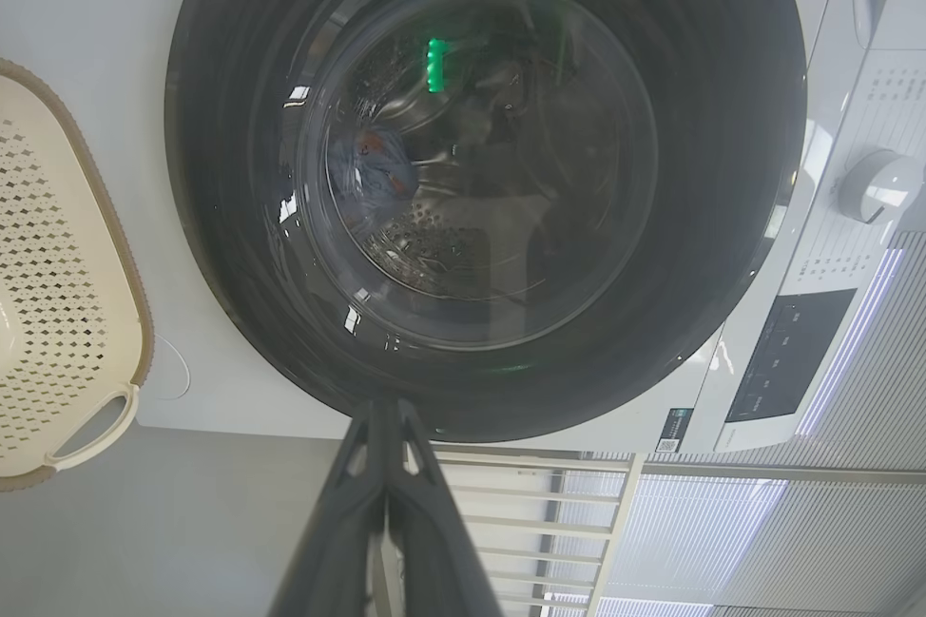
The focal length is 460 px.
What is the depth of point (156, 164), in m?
0.41
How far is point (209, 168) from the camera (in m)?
0.37
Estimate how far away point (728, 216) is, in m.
0.33
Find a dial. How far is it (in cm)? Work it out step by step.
Pixel: (877, 183)
Endpoints: (864, 223), (897, 153)
Size in the image = sqrt((897 - 864)^2 + (223 - 153)^2) = 77 px
Actual size ≈ 5.3 cm
Distance from the camera = focal length * actual size / size in the image = 460 * 5.3 / 77 = 31.7 cm
